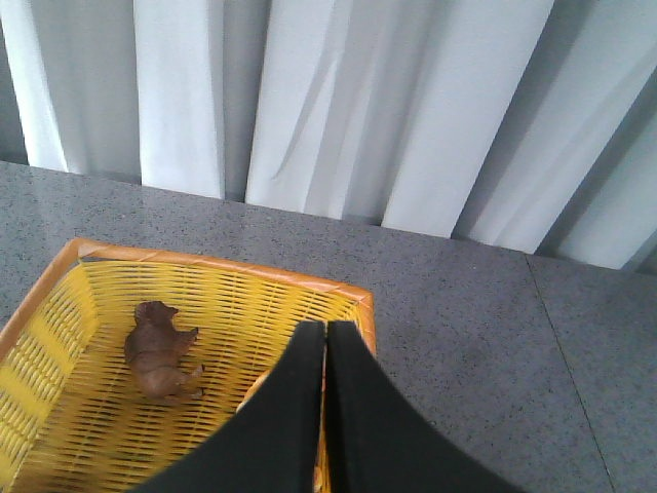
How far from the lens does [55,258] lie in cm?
43.8

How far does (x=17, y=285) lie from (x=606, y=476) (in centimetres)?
58.9

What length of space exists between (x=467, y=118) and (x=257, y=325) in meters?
0.31

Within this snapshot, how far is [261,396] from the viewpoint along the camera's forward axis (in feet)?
0.27

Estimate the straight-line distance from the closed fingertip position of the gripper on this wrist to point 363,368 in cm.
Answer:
3.0

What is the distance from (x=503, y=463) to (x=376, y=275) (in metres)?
0.23

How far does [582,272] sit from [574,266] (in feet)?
0.04

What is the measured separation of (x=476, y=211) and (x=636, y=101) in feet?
0.71

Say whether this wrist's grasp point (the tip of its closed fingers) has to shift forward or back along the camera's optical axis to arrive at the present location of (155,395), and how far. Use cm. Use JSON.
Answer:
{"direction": "forward", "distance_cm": 30.1}

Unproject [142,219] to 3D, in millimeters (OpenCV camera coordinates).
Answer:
(-215, -18, 597)

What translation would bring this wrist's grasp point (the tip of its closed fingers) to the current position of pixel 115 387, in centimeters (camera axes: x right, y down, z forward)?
(-17.9, 9.6, 31.1)

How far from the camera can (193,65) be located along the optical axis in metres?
0.52

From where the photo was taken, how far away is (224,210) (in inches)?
24.91

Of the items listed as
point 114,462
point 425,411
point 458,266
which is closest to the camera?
point 114,462

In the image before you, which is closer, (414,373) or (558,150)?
(414,373)

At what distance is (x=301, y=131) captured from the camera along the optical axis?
0.57m

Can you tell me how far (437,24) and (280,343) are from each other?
0.35m

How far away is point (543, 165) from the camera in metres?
0.60

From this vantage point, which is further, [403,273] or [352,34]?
[403,273]

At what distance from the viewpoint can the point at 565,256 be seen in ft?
2.38

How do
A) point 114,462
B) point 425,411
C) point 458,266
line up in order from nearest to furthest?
point 114,462 → point 425,411 → point 458,266

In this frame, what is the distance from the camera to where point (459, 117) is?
551 mm

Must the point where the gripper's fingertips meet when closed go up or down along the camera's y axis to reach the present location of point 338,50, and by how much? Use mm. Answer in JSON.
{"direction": "up", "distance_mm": 214}

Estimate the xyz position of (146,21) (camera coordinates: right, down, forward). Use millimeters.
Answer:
(-176, -210, 502)

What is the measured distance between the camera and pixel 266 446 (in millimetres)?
66

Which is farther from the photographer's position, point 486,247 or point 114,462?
point 486,247

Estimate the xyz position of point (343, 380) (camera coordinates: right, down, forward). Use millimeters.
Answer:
(3, 24, 84)
